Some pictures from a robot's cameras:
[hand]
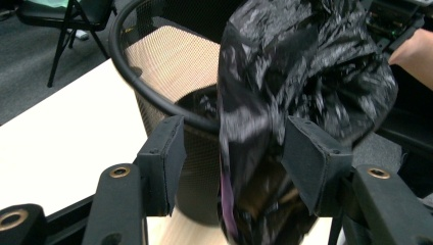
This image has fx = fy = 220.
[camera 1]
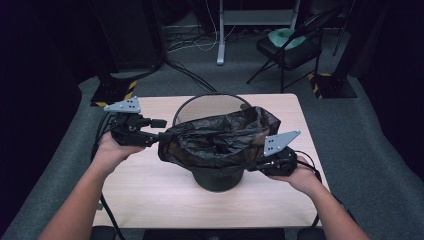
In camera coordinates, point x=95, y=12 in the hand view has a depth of 46.0 inches.
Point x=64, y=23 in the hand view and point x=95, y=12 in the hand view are 6.6 inches apart.
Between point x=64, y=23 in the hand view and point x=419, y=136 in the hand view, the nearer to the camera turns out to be point x=419, y=136 in the hand view.
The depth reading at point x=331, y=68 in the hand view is 6.6 inches.
